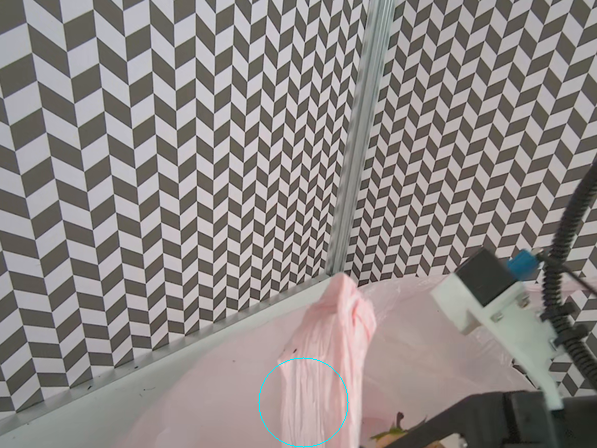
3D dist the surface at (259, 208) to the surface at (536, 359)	17.3 inches
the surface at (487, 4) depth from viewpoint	20.1 inches
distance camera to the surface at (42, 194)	13.5 inches
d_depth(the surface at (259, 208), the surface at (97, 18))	8.5 inches
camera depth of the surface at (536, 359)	6.6 inches
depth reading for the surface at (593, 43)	17.5 inches
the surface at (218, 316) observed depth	21.8 inches
